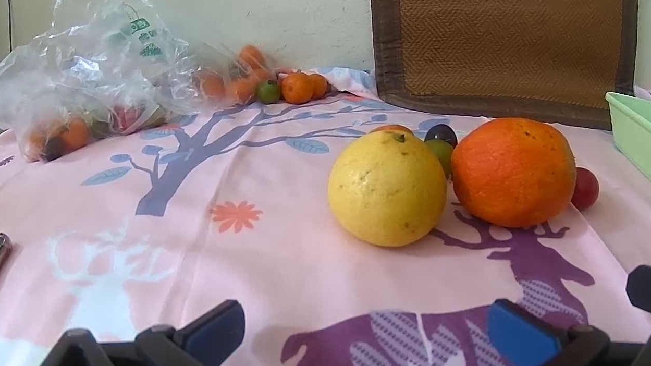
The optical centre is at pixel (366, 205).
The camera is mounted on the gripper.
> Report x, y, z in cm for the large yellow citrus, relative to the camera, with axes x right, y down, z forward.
(0.7, -1.2, 18.6)
